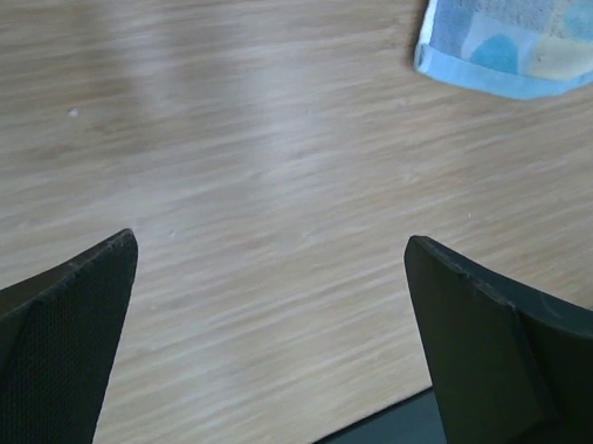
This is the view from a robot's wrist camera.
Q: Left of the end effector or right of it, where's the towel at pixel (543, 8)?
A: right
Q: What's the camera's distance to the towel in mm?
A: 288
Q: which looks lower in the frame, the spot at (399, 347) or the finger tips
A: the spot at (399, 347)
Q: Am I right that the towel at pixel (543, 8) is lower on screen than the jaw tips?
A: no
